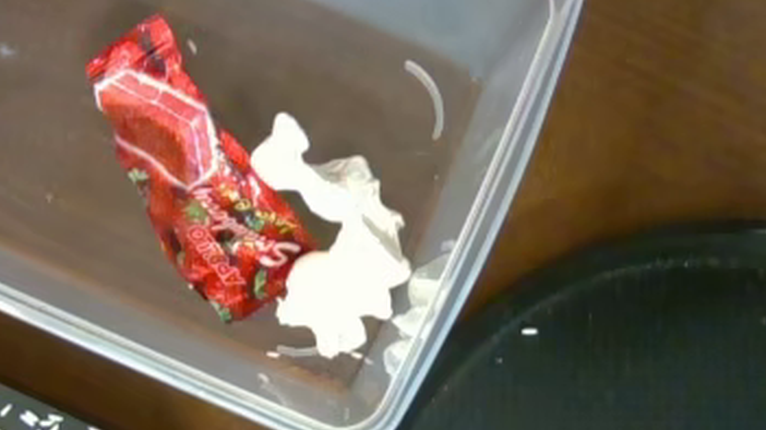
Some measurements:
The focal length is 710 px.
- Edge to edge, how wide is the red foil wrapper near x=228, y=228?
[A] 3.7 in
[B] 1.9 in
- B
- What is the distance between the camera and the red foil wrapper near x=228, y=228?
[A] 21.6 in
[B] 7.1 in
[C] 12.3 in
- C
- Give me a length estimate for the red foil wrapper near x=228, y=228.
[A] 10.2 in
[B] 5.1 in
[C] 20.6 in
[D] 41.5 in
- B
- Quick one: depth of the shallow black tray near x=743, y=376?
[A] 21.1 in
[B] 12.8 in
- B
